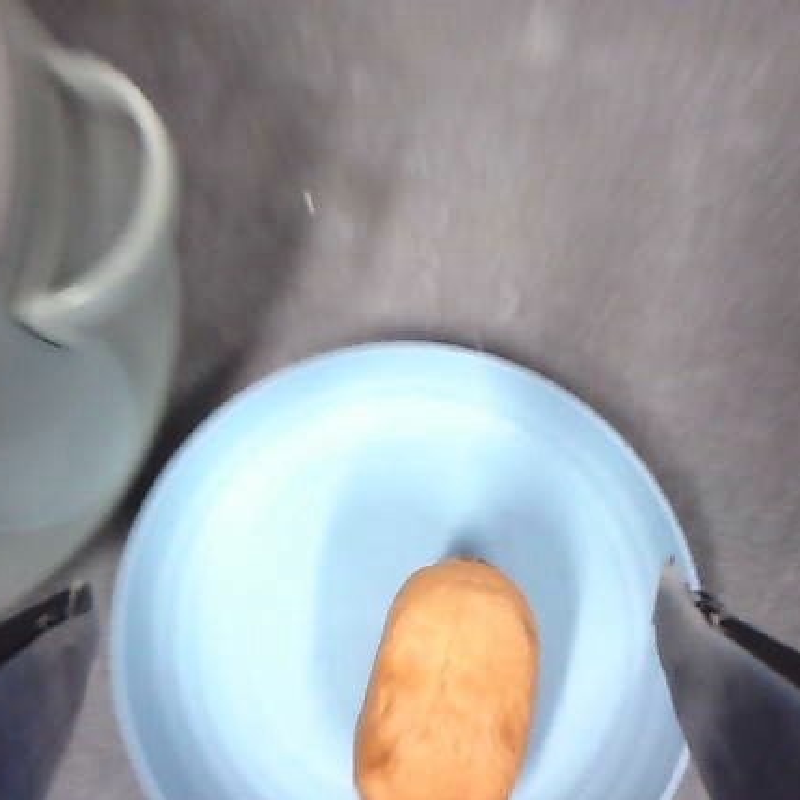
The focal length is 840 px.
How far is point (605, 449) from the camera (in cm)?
29.1
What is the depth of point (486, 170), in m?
0.339
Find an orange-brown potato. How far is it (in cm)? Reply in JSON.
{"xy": [447, 707], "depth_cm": 24.5}
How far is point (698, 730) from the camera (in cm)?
11.8
